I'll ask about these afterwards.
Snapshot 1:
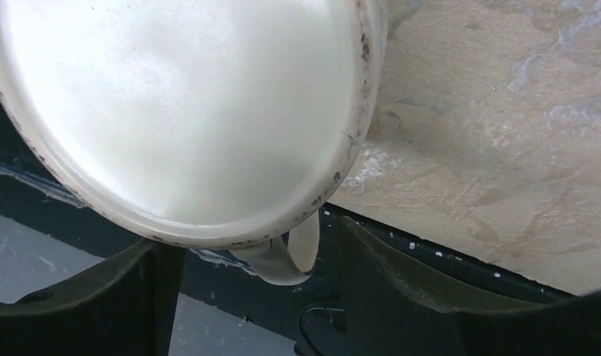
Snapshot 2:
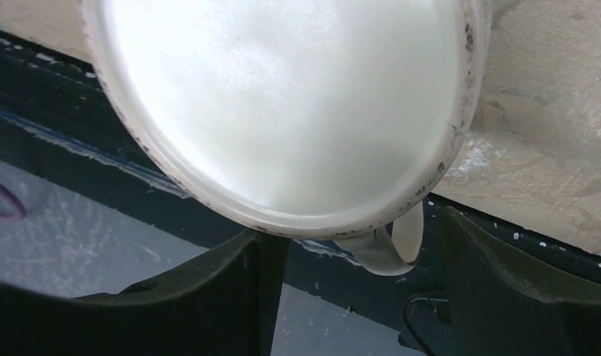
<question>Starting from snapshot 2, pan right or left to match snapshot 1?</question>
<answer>Right.</answer>
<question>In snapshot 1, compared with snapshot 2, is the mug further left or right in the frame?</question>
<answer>Left.</answer>
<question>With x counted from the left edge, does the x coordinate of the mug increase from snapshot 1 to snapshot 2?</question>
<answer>Yes.</answer>
